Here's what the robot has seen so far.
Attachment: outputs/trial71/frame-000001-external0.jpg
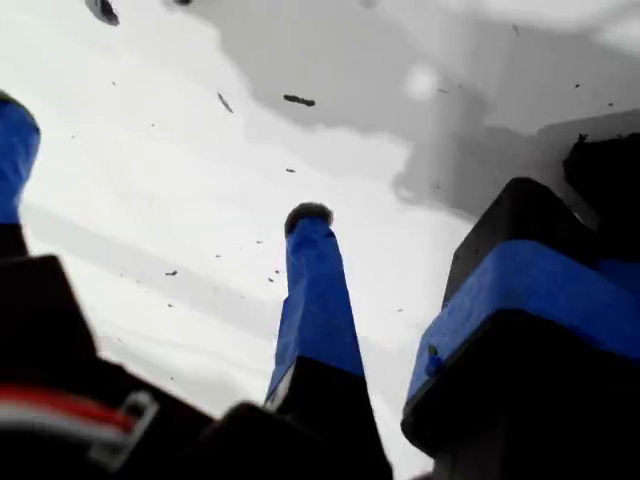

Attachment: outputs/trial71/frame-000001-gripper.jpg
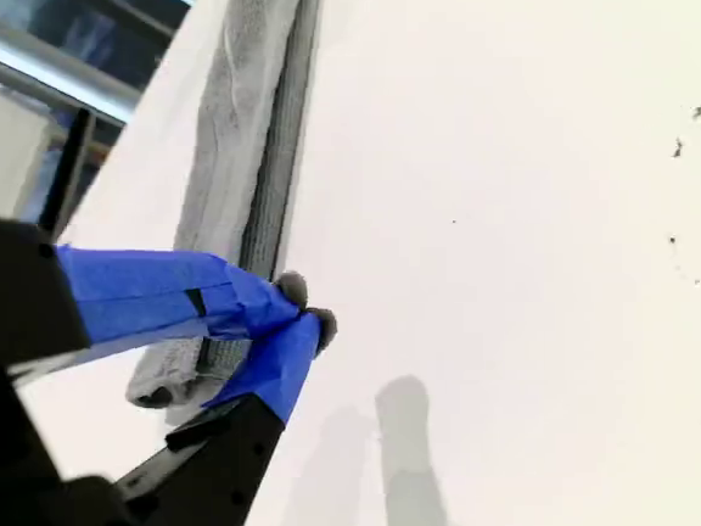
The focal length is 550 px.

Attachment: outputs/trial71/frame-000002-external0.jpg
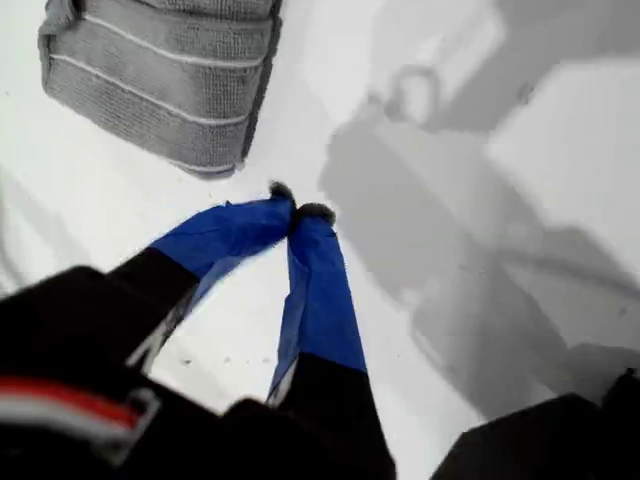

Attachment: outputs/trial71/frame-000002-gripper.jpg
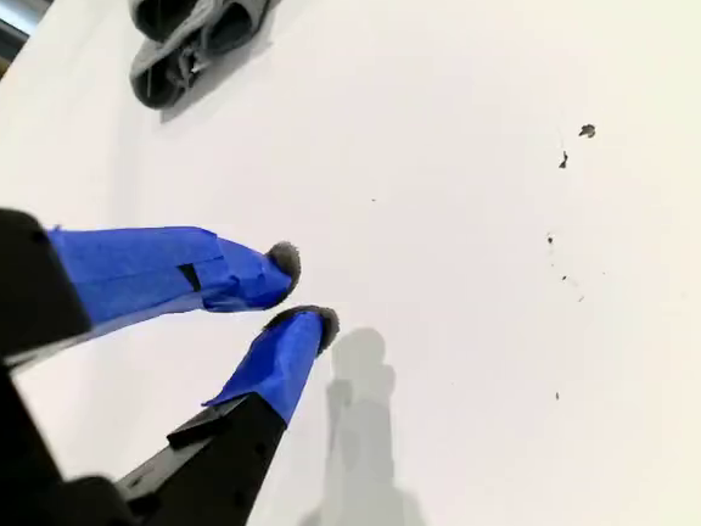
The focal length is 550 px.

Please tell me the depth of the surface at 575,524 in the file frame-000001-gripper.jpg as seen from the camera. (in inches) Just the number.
4.4
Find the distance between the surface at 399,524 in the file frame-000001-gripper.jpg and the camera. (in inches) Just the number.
5.7
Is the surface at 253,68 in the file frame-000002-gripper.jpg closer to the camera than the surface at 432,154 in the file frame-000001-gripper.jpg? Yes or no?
no
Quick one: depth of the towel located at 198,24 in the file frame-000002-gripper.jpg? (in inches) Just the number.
10.6
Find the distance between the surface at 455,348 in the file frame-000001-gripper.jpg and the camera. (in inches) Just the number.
5.9
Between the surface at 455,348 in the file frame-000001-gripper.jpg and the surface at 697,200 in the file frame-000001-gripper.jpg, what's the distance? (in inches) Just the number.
2.6
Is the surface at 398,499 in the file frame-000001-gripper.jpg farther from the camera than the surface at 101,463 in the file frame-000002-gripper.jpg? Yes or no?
no
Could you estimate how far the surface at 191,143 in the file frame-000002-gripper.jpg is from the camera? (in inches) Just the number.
10.8
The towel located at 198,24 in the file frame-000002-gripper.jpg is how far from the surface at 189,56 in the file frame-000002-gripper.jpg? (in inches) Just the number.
0.9
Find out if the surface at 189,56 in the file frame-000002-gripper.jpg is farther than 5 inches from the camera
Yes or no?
yes
